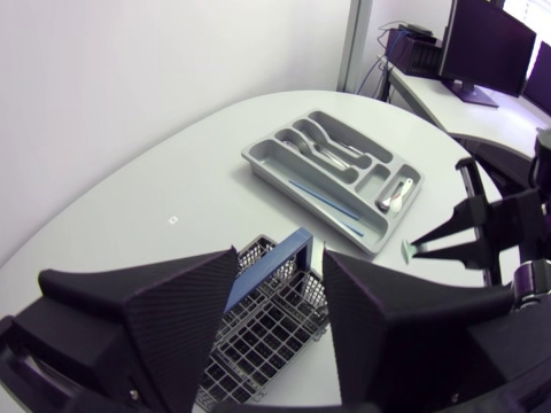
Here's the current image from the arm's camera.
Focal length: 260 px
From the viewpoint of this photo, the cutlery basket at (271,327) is 28.7 cm away.
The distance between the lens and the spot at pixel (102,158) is 57.3 cm.
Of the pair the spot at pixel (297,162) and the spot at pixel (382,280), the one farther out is the spot at pixel (297,162).
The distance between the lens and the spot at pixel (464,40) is 72.9 cm.
